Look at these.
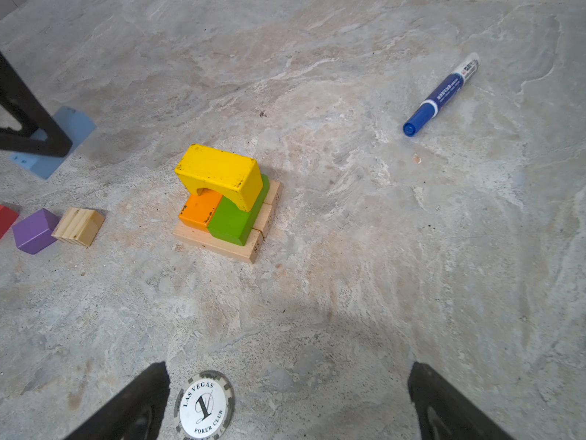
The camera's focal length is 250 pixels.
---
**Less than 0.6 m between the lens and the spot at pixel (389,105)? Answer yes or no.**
Yes.

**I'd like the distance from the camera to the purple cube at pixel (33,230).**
The purple cube at pixel (33,230) sits 0.22 m from the camera.

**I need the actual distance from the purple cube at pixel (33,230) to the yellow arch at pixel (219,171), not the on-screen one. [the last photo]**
The real-world distance between the purple cube at pixel (33,230) and the yellow arch at pixel (219,171) is approximately 0.20 m.

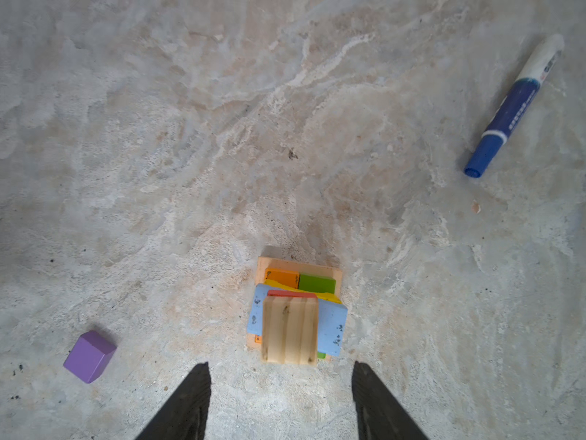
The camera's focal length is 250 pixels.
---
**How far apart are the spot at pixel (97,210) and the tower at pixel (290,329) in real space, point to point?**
The 3D distance between the spot at pixel (97,210) and the tower at pixel (290,329) comes to 0.23 m.

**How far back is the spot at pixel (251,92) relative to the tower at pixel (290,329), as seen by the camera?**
Relative to the tower at pixel (290,329), the spot at pixel (251,92) is further back by 0.12 m.

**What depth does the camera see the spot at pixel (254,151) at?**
The distance between the lens and the spot at pixel (254,151) is 0.24 m.

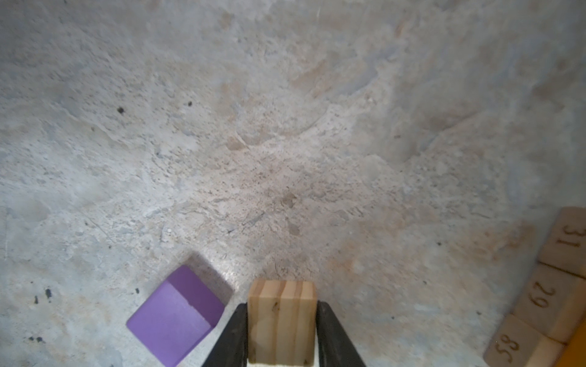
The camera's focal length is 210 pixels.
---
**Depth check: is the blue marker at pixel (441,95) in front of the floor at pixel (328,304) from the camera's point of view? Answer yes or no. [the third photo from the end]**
No.

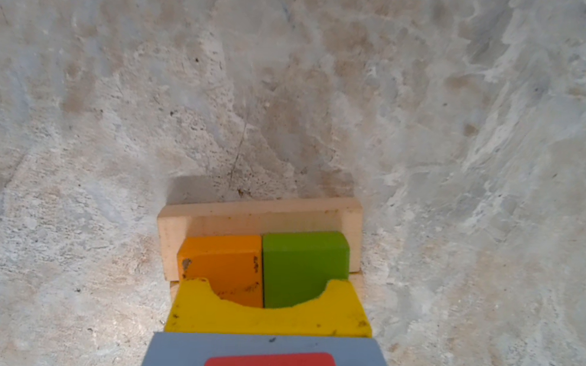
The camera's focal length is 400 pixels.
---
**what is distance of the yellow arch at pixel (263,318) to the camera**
The photo places the yellow arch at pixel (263,318) at a depth of 0.11 m.

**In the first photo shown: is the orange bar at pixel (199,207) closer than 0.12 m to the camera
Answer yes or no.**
No.

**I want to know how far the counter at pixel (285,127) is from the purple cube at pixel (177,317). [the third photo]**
A straight line from the counter at pixel (285,127) to the purple cube at pixel (177,317) would be 0.09 m long.

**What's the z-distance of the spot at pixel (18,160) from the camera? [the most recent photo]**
The distance between the camera and the spot at pixel (18,160) comes out to 0.15 m.

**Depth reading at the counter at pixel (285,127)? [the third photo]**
Looking through the camera, the counter at pixel (285,127) is about 0.09 m away.

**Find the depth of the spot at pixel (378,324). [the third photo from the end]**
The camera sees the spot at pixel (378,324) at a depth of 0.23 m.

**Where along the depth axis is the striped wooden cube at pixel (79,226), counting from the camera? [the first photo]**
In camera coordinates, the striped wooden cube at pixel (79,226) has a depth of 0.22 m.

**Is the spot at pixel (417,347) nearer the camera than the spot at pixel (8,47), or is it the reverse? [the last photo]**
In the depth comparison of the spot at pixel (417,347) and the spot at pixel (8,47), the closer one is the spot at pixel (8,47).

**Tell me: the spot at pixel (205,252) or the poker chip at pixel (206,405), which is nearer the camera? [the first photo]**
Out of the spot at pixel (205,252) and the poker chip at pixel (206,405), closest to the camera is the poker chip at pixel (206,405).

